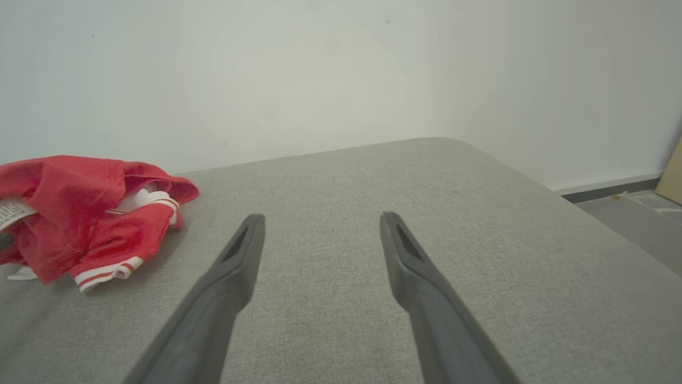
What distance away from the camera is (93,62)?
0.559 meters

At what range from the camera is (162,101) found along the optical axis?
606 mm

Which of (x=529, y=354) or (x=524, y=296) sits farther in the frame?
(x=524, y=296)

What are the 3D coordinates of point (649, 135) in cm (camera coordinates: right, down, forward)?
(86.2, -15.8, 80.8)

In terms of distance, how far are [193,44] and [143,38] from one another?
94 millimetres

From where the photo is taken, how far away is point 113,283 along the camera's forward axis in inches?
9.89

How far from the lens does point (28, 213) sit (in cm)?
22.4

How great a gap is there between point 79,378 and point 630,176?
1255 mm

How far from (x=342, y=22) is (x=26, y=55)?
620mm

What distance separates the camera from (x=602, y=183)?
849mm

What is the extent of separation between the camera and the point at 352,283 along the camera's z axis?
24.3 centimetres

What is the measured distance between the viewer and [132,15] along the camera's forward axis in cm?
54.0

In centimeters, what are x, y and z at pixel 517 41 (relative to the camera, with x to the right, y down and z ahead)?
(38.4, -32.8, 65.9)

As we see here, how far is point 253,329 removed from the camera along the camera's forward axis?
8.31 inches

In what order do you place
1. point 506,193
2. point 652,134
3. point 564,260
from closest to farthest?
point 564,260 → point 506,193 → point 652,134

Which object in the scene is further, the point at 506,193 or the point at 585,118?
the point at 585,118

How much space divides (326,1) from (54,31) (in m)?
0.519

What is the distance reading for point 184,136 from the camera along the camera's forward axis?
641 mm

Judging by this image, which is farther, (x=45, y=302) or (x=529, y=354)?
(x=45, y=302)

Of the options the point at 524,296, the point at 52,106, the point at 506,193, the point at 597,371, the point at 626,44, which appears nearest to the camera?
the point at 597,371

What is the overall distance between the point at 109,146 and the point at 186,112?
193 mm

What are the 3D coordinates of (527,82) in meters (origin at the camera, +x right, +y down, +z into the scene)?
(0.434, -0.254, 0.698)

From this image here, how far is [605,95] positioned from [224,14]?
2.964 feet
